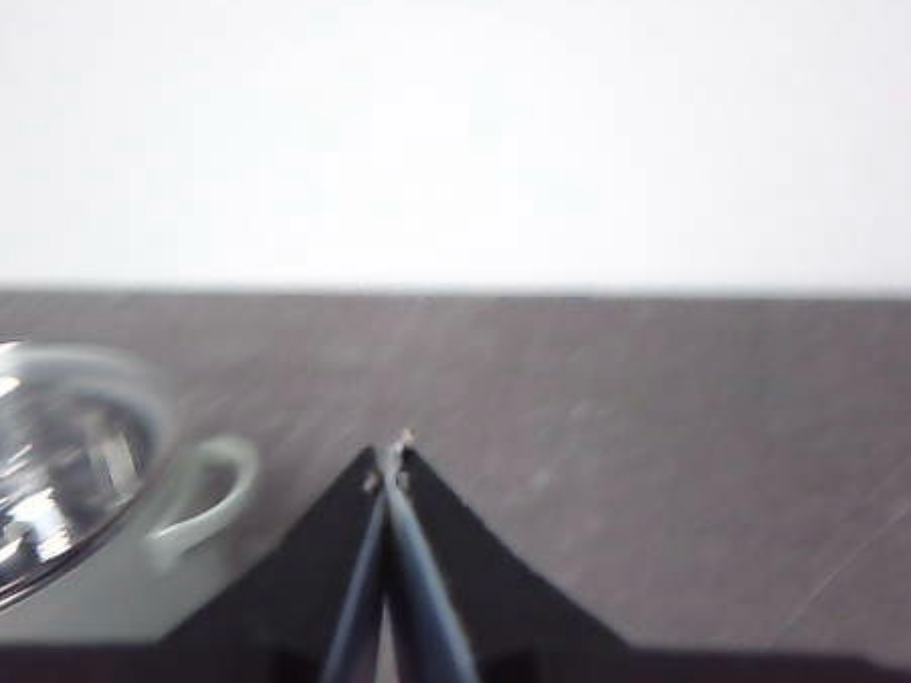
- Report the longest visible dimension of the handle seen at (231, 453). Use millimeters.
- It's about 70 millimeters long.
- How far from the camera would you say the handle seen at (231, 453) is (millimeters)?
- Approximately 452 millimeters.
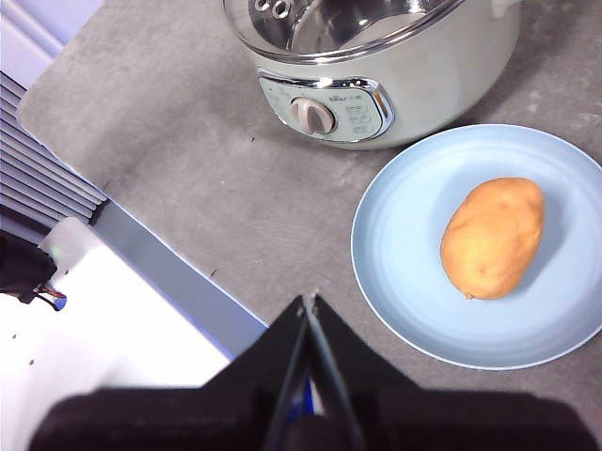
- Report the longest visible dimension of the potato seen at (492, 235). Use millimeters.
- It's about 91 millimeters long.
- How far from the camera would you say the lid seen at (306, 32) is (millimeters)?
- Approximately 463 millimeters.
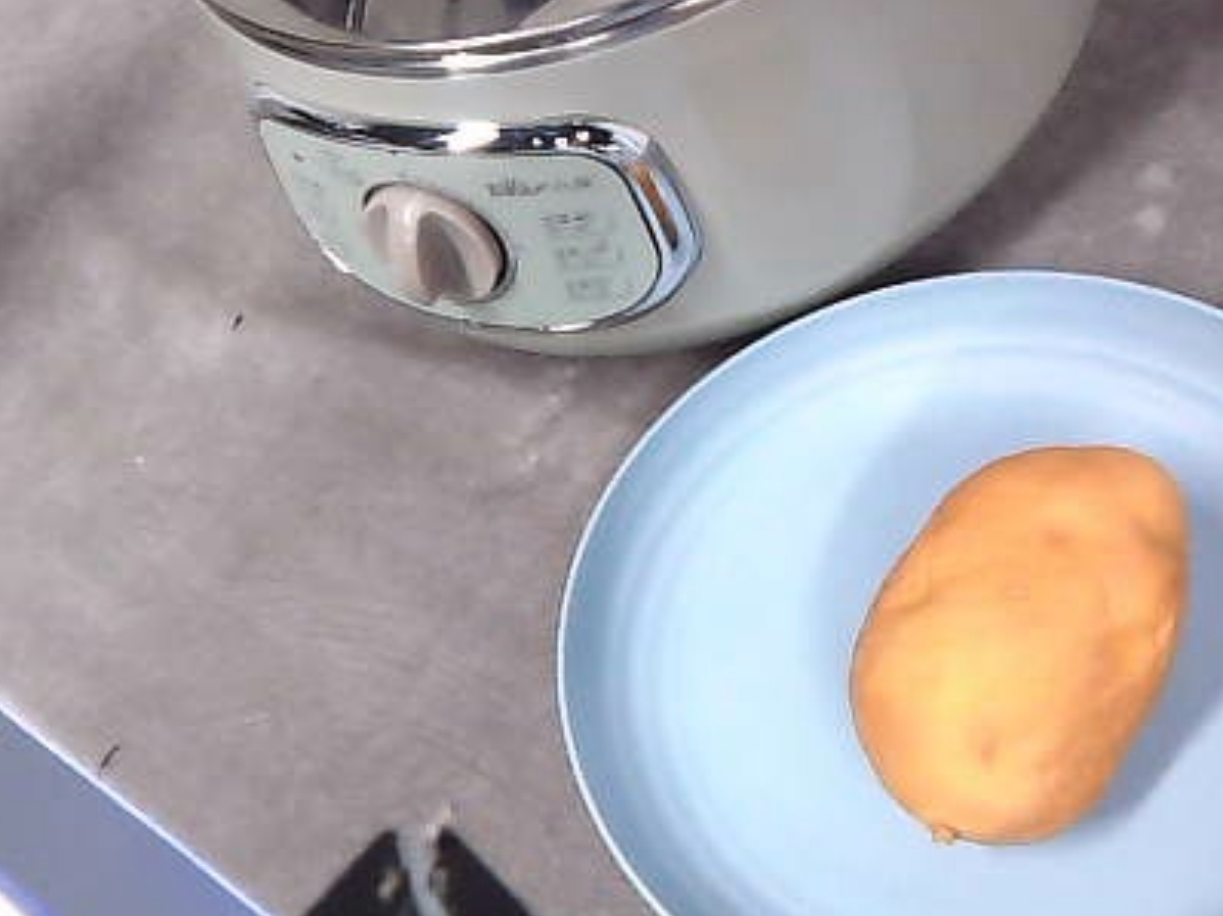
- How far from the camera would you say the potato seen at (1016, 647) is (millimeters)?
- Approximately 286 millimeters.
